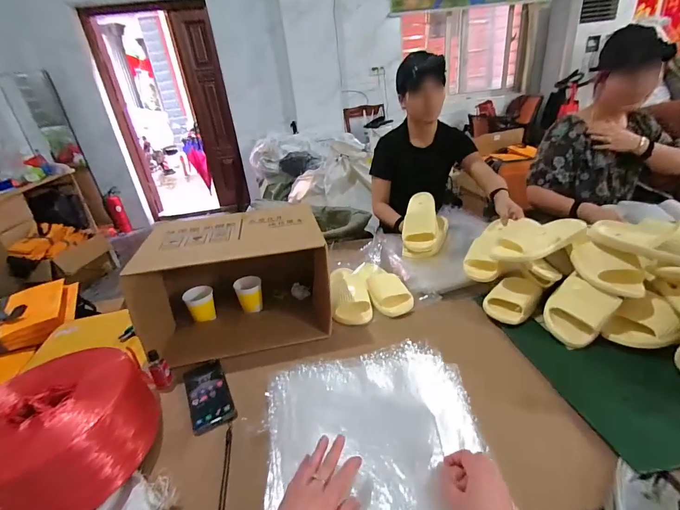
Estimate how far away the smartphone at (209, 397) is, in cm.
66.9
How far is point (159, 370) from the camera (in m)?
0.68
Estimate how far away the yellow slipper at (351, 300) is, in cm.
91.7
